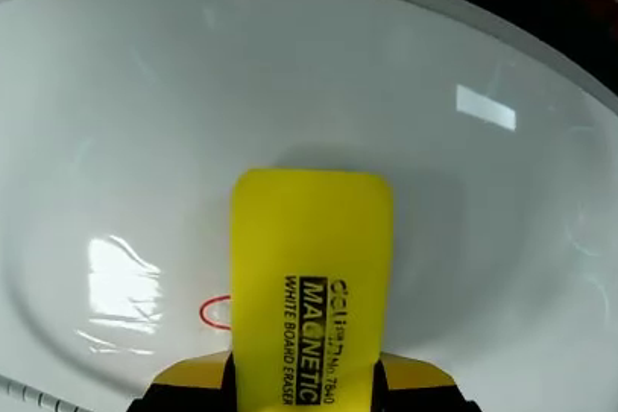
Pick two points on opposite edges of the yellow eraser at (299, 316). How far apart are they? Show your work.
Actual span ~ 4.3 cm
Opposite edges: (233, 316), (383, 316)
Span in the image = 383 - 233 = 150 px
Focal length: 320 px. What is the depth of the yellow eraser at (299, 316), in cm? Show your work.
Distance = focal length * actual span / span in the image = 320 * 4.3 / 150 = 9.2 cm
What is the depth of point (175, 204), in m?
0.118
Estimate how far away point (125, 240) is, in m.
0.118
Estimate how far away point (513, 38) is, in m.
0.122
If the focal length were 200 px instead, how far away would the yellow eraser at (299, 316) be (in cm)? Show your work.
Distance = focal length * actual span / span in the image = 200 * 4.3 / 150 = 5.7 cm
